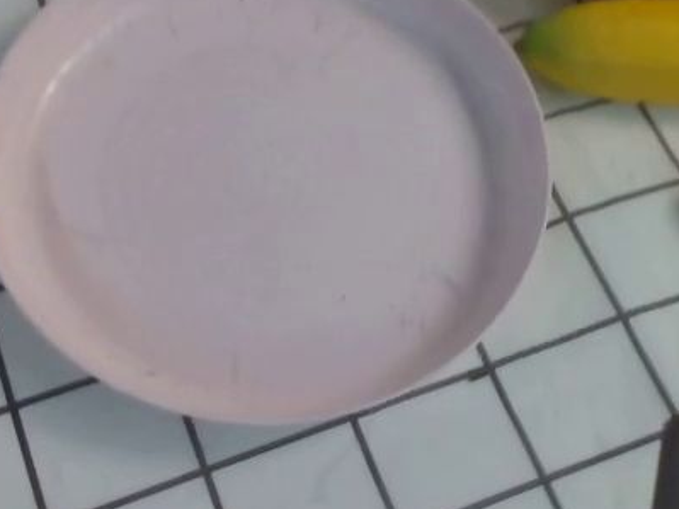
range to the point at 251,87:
375 millimetres
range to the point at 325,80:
377 millimetres
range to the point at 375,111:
373 millimetres
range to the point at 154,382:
318 millimetres
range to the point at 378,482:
319 millimetres
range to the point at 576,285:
347 millimetres
